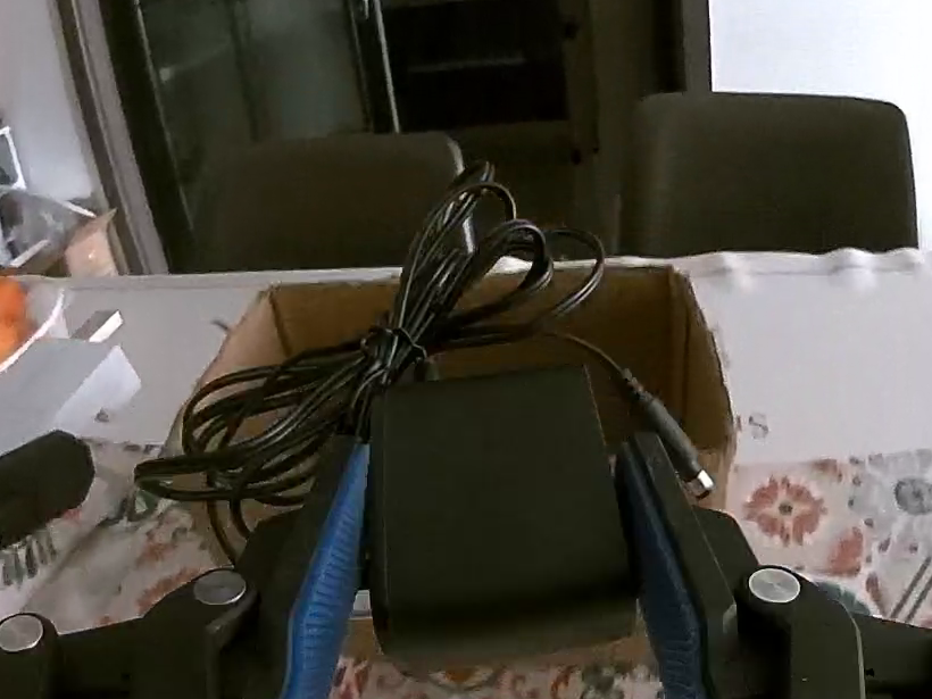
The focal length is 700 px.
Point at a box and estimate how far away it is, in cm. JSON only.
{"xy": [642, 314], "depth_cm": 35.1}
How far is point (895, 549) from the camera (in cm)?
34.0
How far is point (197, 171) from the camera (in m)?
1.81
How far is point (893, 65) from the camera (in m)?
1.30
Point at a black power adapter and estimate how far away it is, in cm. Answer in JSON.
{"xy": [497, 550], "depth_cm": 9.9}
